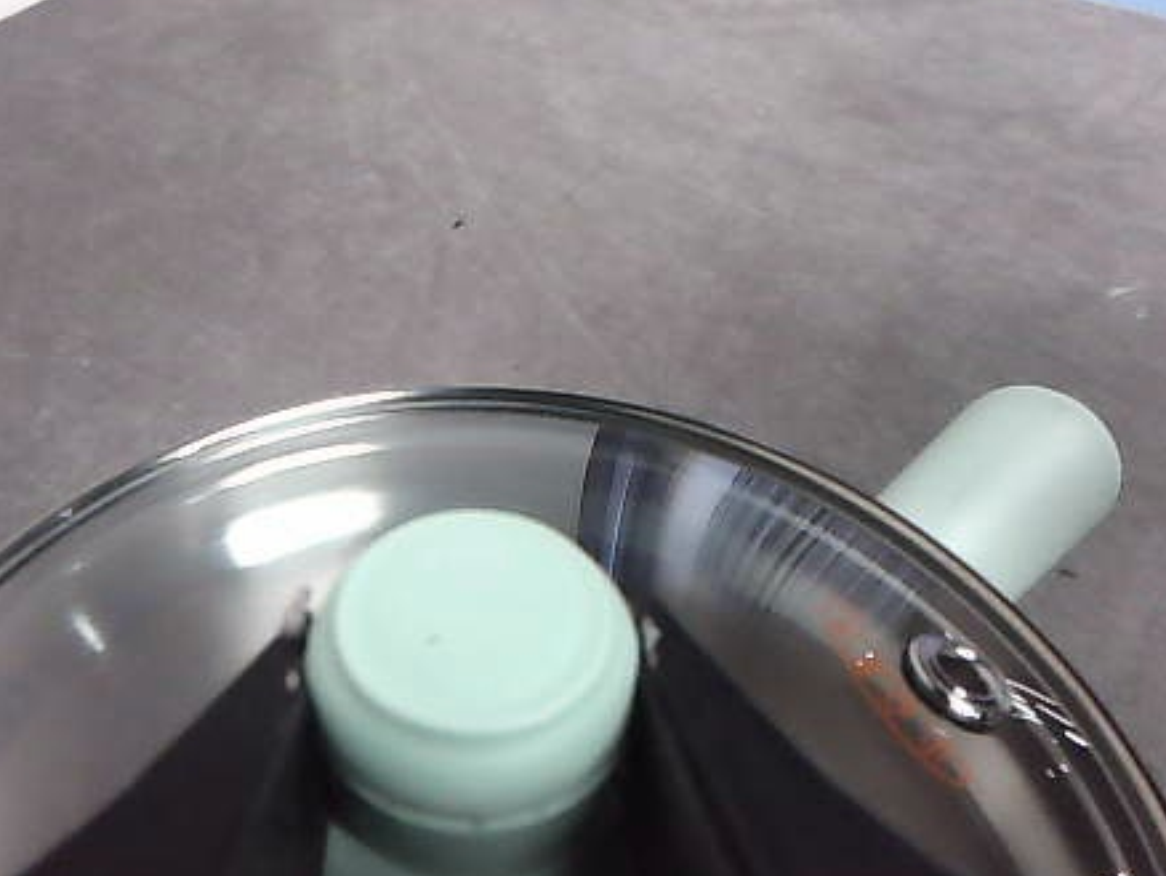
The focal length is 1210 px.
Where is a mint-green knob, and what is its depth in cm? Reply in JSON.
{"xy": [469, 648], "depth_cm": 10.6}
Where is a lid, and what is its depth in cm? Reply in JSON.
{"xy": [57, 674], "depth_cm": 16.4}
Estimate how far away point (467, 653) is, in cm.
10.5
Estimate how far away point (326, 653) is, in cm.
10.6
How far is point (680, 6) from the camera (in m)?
0.650
